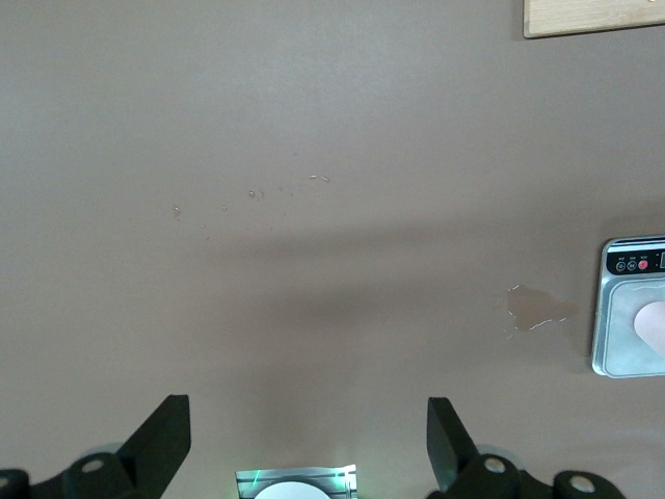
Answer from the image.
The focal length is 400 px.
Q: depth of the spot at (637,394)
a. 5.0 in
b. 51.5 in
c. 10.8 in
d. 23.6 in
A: d. 23.6 in
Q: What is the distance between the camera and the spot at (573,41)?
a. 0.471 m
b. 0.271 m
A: a. 0.471 m
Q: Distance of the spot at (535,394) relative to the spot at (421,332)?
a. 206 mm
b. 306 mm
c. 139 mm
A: a. 206 mm
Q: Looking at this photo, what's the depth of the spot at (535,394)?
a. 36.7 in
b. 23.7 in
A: b. 23.7 in
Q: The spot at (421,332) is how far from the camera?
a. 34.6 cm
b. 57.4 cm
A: b. 57.4 cm
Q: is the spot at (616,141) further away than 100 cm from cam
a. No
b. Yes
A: a. No
